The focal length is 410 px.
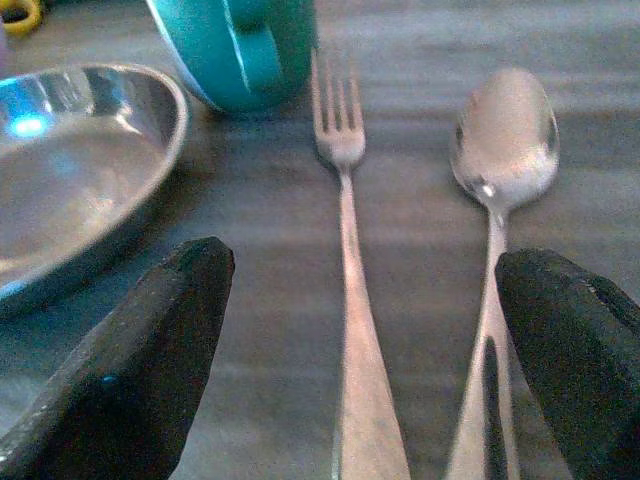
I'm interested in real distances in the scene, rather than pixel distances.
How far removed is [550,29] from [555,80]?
59 mm

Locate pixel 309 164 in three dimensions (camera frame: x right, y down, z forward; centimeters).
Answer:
(-0.4, -3.0, 16.9)

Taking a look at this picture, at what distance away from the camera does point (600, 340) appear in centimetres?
6.2

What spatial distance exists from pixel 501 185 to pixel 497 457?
87 mm

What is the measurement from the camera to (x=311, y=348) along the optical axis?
116mm

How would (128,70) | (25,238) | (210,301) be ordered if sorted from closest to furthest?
1. (210,301)
2. (25,238)
3. (128,70)

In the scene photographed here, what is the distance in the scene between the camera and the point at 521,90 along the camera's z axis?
0.508ft

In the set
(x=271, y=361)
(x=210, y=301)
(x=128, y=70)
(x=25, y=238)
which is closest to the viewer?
(x=210, y=301)

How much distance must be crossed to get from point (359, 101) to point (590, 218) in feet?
0.367

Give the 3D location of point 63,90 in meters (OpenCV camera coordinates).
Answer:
(-0.126, -0.071, 0.197)

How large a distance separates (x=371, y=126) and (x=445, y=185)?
0.048m

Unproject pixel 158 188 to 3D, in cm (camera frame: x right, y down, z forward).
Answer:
(-5.6, -1.6, 13.9)

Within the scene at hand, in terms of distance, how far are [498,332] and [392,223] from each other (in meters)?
0.051

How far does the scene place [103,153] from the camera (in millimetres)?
183

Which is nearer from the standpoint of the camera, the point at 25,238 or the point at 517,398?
the point at 517,398

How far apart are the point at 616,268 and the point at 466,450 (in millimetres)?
76

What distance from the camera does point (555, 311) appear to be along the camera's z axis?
7.4 centimetres

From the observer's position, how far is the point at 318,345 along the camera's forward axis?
0.117 m

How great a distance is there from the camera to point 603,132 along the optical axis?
6.47 inches

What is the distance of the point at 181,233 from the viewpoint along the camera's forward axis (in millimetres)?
152

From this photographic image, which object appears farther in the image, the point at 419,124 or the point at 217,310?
the point at 419,124

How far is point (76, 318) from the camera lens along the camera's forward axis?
0.131 m

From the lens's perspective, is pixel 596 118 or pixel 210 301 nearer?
pixel 210 301
